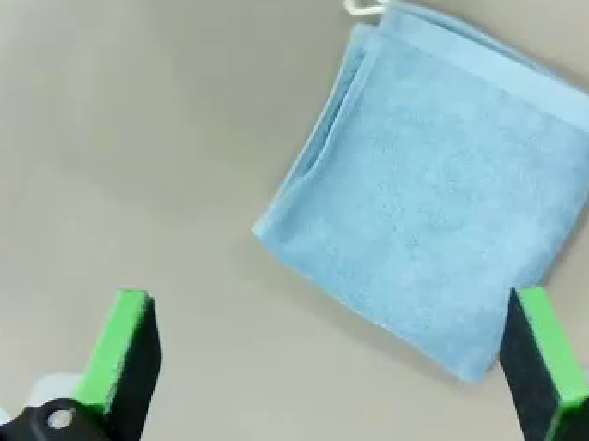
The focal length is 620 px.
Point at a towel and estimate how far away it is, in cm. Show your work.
Location: (449, 186)
Opposite edges: (320, 117), (556, 255)
Size in pixels = √((556 − 320)² + (255 − 117)²) = 273 px
Actual size ≈ 17.0 cm
Distance = focal length × actual size / size in pixels = 620 × 17.0 / 273 = 38.6 cm
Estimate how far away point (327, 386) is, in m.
0.394
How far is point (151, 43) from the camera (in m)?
0.491
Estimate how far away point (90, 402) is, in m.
0.094
